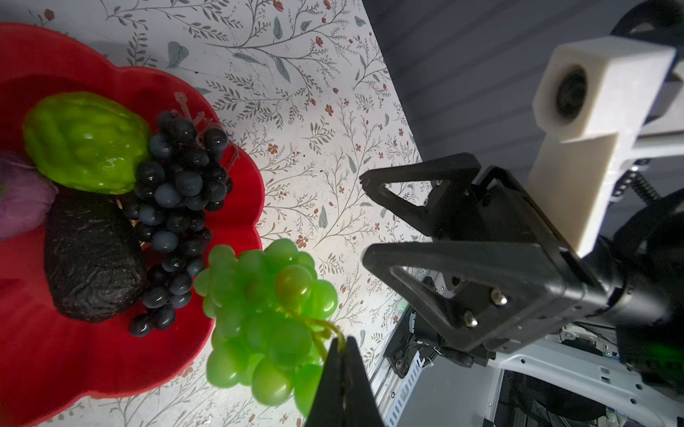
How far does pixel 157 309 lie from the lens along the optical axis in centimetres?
20.3

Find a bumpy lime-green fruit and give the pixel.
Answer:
(85, 140)

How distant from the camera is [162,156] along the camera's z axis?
18.7cm

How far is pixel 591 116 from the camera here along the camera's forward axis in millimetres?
92

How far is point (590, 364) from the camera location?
0.333 meters

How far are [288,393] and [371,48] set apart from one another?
1.780 feet

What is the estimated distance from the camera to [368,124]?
0.459 metres

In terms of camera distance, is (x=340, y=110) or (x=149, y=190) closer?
(x=149, y=190)

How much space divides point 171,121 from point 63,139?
0.196 ft

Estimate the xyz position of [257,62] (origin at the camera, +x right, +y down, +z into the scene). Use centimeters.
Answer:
(-11.4, -18.8, 32.0)

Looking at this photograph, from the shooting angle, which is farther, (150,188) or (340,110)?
(340,110)

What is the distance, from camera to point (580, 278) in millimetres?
110

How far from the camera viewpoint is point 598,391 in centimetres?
31.9

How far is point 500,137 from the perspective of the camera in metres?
0.511

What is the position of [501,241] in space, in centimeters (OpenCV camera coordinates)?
(8.9, 1.5, 13.5)

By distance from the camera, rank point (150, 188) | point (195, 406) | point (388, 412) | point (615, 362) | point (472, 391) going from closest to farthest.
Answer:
point (150, 188) < point (195, 406) < point (615, 362) < point (388, 412) < point (472, 391)

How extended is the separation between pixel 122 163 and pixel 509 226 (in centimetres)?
25.6

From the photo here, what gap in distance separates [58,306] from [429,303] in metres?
0.241
